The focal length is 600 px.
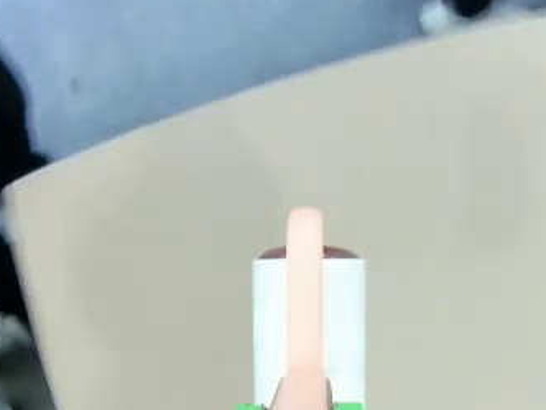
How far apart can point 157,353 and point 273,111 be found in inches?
8.69

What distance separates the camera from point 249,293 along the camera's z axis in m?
0.46

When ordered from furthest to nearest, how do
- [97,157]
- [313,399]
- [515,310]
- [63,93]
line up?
[63,93] > [97,157] > [515,310] > [313,399]

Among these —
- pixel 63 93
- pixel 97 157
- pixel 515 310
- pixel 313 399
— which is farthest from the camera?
pixel 63 93

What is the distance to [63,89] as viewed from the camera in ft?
4.96

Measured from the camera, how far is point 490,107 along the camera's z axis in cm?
50.0

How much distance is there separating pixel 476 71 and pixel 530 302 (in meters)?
0.21

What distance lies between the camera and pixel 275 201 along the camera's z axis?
0.48 metres

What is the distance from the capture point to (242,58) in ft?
4.97

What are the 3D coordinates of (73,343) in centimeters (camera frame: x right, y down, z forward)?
(-16.2, 10.8, 45.3)

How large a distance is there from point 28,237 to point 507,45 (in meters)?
0.46

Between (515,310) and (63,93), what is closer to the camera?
(515,310)

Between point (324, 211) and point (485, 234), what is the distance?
0.438 ft

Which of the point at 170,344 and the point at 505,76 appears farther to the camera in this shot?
the point at 505,76

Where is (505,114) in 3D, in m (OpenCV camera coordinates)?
(0.204, -0.084, 0.498)

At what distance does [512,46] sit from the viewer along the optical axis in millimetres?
520

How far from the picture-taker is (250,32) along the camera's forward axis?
153.7 centimetres

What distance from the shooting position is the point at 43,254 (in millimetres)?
476

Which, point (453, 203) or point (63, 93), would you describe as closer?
point (453, 203)

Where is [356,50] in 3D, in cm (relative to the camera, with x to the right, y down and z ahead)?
(21.2, -40.4, 150.9)

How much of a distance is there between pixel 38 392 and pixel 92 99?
0.75 m

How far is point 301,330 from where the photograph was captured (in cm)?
17.2

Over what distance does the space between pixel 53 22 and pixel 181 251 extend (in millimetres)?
1355
